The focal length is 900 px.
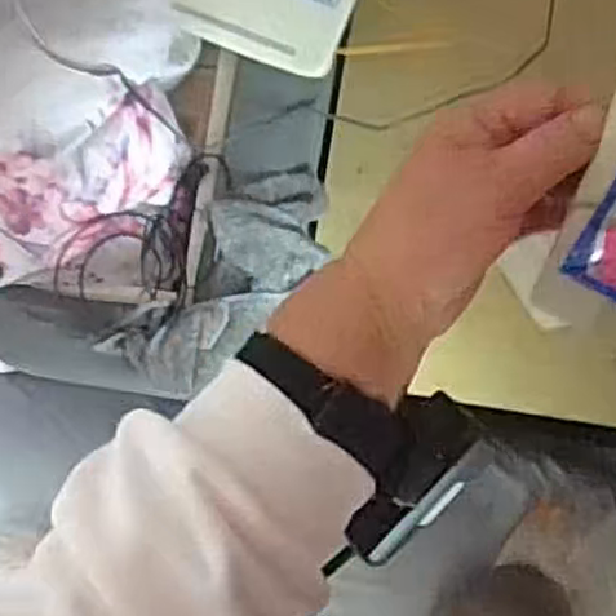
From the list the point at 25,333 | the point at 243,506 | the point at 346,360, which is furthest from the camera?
the point at 25,333

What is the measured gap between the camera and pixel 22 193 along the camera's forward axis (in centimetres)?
55.5

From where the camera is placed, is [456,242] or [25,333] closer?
[456,242]

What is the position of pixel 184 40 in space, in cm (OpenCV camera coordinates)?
(-8.3, -18.0, 60.3)

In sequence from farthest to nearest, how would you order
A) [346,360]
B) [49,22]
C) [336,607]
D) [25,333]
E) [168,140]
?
[336,607] → [25,333] → [168,140] → [49,22] → [346,360]

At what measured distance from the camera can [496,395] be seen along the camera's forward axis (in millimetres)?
735

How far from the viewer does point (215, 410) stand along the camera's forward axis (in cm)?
30.8

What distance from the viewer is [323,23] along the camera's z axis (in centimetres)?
57.0

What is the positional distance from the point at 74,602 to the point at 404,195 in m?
0.168

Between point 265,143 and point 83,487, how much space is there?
0.352 meters

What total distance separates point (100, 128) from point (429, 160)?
0.298 m

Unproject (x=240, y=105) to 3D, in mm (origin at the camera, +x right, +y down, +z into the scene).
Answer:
(-45, -138, 608)

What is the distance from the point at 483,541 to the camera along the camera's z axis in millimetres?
927

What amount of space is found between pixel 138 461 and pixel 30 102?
309 millimetres

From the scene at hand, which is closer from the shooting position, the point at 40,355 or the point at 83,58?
the point at 83,58

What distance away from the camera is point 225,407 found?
307mm

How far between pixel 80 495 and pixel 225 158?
36.1 cm

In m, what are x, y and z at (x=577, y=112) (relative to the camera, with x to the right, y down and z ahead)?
(0.097, -0.070, 0.317)

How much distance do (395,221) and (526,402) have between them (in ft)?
1.469

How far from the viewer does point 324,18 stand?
0.569m

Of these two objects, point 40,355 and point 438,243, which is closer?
point 438,243

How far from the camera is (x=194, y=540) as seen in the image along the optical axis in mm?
280

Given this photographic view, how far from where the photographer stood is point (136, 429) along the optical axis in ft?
1.004
